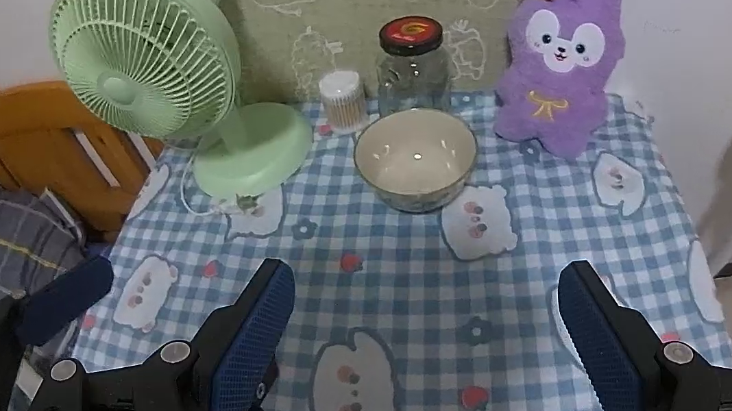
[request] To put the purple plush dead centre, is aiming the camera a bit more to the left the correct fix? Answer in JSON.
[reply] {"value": "no"}
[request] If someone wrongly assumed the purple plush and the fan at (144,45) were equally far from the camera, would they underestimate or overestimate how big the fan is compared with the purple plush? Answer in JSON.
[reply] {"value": "overestimate"}
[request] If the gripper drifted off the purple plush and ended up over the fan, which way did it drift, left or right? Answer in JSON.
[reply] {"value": "left"}
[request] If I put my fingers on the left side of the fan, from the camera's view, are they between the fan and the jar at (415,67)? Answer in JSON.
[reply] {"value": "no"}
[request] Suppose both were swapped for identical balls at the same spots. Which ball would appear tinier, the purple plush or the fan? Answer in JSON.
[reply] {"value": "the purple plush"}
